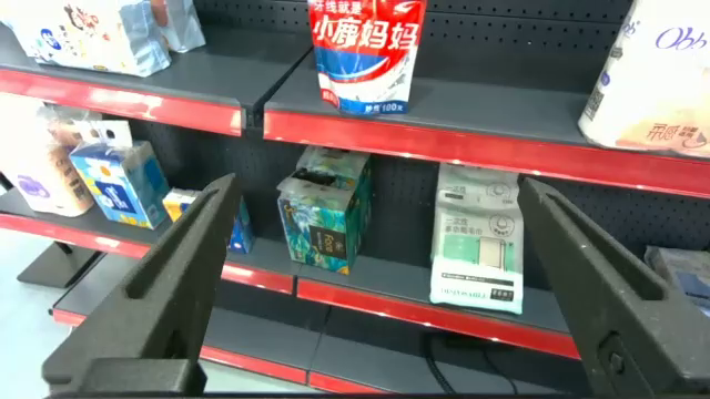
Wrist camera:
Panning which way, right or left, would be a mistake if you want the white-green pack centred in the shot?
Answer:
left
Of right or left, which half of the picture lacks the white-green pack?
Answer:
left
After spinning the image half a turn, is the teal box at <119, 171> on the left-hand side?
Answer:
no
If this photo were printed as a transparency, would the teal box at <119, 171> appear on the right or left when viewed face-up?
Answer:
left
